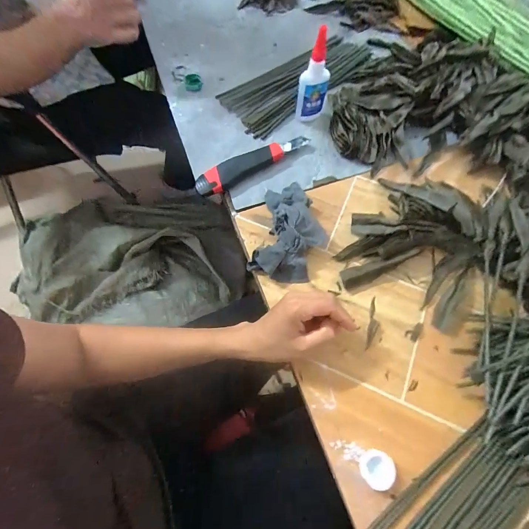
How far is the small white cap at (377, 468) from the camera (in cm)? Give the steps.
Endpoints: (377, 449), (377, 491)
Actual span ≈ 4.3 cm
Span in pixels = 491 - 449 = 42 px
Focal length ≈ 290 px
Depth = focal length · actual span / span in pixels = 290 · 4.3 / 42 = 29.7 cm
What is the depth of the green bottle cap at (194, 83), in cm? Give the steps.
Endpoints: (193, 73), (193, 92)
Actual span ≈ 3.4 cm
Span in pixels = 92 - 73 = 19 px
Depth = focal length · actual span / span in pixels = 290 · 3.4 / 19 = 51.9 cm
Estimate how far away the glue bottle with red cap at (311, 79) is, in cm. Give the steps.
Endpoints: (325, 24), (303, 121)
Actual span ≈ 14.8 cm
Span in pixels = √((325 - 303)² + (121 - 24)²) = 99 px
Depth = focal length · actual span / span in pixels = 290 · 14.8 / 99 = 43.4 cm
